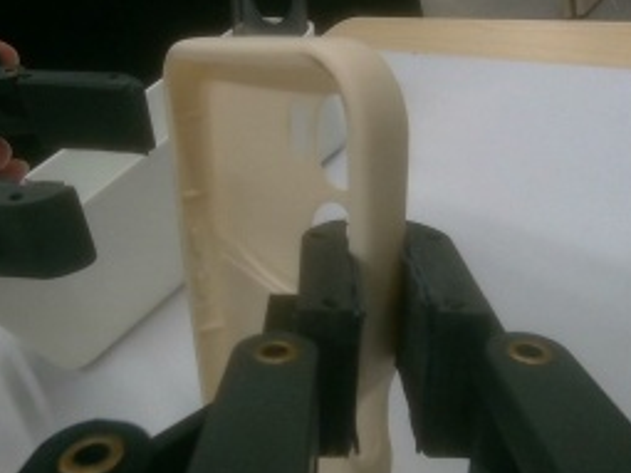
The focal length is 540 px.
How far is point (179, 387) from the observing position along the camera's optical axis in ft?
1.006

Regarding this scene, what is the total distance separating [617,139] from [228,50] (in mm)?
285

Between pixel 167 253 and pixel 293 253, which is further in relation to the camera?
pixel 167 253

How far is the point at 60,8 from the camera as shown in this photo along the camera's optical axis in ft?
2.814

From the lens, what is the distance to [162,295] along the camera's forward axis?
357 mm

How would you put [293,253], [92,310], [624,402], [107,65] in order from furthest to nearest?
[107,65]
[92,310]
[624,402]
[293,253]

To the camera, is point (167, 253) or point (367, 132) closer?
point (367, 132)

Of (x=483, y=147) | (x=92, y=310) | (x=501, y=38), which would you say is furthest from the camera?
(x=501, y=38)

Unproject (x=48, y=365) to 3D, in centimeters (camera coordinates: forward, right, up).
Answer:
(36.6, -18.1, -8.7)

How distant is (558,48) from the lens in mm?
446

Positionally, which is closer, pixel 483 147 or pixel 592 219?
pixel 592 219

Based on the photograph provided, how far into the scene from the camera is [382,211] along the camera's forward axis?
0.078m

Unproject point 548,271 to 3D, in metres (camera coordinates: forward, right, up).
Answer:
(0.269, 0.117, -0.017)

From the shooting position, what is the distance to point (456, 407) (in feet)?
0.230

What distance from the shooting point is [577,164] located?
313mm

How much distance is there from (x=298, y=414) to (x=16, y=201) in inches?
3.70

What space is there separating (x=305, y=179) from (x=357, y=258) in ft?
0.112

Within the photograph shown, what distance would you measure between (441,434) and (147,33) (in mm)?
1021

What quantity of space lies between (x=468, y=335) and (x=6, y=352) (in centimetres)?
41.7

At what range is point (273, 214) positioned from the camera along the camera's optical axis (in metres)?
0.121

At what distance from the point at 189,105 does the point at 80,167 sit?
278 mm

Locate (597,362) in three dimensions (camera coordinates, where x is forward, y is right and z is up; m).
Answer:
(0.228, 0.120, -0.054)

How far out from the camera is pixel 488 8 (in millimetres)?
1961
